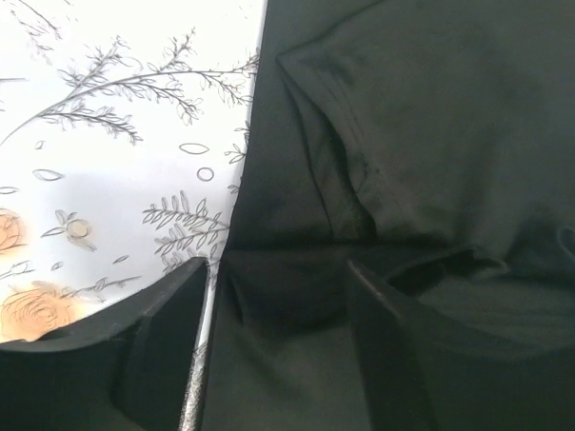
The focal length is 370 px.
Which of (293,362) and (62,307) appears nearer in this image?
(62,307)

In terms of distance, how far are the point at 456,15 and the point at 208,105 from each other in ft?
0.362

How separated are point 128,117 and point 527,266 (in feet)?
0.646

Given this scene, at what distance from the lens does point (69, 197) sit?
14.3cm

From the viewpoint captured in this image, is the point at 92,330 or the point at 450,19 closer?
the point at 92,330

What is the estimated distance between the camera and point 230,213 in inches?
6.32

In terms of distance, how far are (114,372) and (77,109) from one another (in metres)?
0.111

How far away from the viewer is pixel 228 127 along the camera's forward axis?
0.150 metres

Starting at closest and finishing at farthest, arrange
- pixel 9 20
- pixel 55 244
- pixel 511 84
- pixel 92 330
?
pixel 92 330
pixel 9 20
pixel 55 244
pixel 511 84

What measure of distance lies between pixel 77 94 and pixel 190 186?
53 mm

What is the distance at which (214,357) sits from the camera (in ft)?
0.574

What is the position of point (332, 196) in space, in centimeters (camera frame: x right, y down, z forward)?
(1.9, -0.8, 16.3)

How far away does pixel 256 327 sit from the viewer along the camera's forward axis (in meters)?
0.175

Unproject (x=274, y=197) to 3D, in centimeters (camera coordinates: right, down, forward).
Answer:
(-0.6, -0.8, 16.1)

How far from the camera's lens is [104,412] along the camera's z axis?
6.0cm

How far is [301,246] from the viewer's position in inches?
6.61

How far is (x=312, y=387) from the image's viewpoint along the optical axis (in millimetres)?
192

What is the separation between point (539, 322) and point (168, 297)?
19.5cm

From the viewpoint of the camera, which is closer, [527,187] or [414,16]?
[414,16]

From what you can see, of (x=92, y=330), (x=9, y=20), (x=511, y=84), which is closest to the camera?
(x=92, y=330)

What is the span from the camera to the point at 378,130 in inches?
6.32

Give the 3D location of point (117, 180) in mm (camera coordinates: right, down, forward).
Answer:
(-67, -14, 146)

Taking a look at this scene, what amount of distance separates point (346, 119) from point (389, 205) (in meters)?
0.042
